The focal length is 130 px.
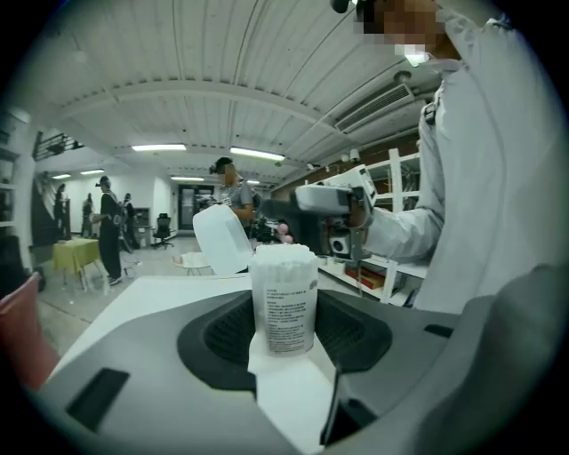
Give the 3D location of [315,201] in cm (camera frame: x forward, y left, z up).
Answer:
(13.0, -3.2, 2.2)

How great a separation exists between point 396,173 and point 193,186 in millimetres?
6720

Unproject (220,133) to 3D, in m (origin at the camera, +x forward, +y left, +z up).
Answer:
(2.632, 1.452, 2.094)

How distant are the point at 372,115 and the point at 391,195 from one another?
132.4 centimetres

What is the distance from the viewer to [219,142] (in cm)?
301.1

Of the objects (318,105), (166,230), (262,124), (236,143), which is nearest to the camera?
(318,105)

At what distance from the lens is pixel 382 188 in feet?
7.07

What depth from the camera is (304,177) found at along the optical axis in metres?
4.71

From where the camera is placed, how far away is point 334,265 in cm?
240.1

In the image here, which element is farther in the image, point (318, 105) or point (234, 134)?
point (234, 134)

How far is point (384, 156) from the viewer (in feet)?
6.77

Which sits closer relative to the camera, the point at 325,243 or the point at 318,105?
the point at 325,243

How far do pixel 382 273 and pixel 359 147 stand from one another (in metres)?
2.54

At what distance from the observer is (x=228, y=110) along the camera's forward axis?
191.5 cm

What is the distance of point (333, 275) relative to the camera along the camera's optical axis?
2624 mm

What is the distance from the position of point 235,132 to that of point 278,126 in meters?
1.02

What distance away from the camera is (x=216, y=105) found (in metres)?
1.74
